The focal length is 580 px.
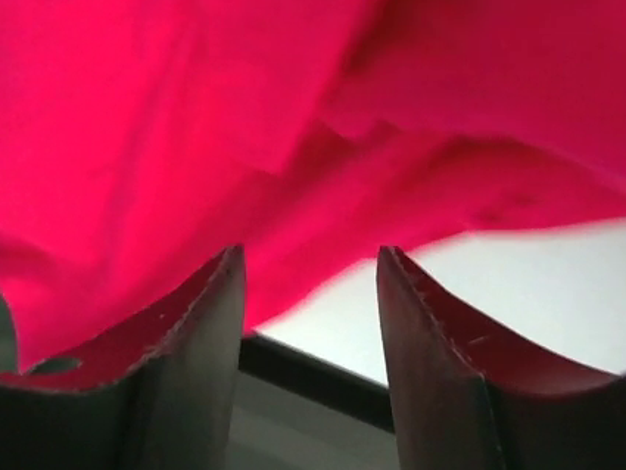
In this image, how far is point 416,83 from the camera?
0.21 metres

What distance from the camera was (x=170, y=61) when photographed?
0.24 metres

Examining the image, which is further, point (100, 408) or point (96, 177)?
point (96, 177)

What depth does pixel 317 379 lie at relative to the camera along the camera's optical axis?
0.33 meters

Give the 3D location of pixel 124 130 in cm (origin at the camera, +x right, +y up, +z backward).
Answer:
(-9.0, 5.0, -27.1)

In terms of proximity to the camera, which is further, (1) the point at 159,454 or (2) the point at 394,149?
(2) the point at 394,149

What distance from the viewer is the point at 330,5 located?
0.21m

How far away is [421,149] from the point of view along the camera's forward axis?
22.6 centimetres

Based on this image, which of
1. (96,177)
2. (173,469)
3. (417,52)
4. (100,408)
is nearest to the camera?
(100,408)

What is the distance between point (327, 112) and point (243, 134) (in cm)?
4.2

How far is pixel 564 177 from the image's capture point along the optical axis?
22.0 centimetres

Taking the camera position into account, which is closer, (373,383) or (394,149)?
(394,149)

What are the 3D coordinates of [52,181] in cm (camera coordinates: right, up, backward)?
(-13.8, 2.9, -30.1)

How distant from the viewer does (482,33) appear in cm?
19.5

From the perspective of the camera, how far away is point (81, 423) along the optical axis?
0.194 feet

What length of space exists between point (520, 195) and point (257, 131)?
0.11 m

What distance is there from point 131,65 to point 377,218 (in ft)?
0.42

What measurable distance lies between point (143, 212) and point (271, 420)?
15.4cm

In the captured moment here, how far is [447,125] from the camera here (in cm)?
21.3

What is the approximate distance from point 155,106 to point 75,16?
50mm

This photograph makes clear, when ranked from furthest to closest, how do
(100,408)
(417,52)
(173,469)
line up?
(417,52)
(173,469)
(100,408)

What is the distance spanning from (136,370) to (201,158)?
0.20 meters

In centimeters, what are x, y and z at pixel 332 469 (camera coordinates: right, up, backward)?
(1.1, -14.4, -36.5)
